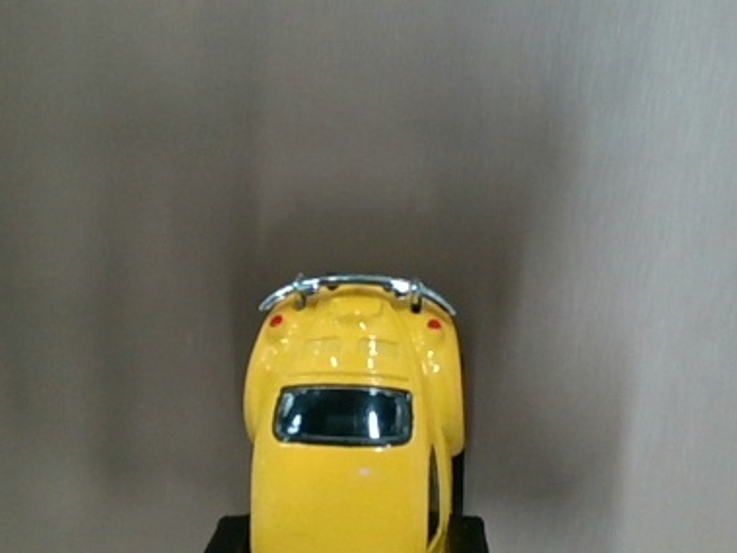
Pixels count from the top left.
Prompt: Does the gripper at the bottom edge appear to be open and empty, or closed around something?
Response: Closed around a toy car

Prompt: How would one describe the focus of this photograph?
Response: The image is somewhat soft and lacks fine detail.

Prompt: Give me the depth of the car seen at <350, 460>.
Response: 13.9 centimetres

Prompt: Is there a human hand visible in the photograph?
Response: No, there is no human hand visible in the photograph.

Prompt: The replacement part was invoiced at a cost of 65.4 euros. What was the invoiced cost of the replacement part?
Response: 65.4 euros

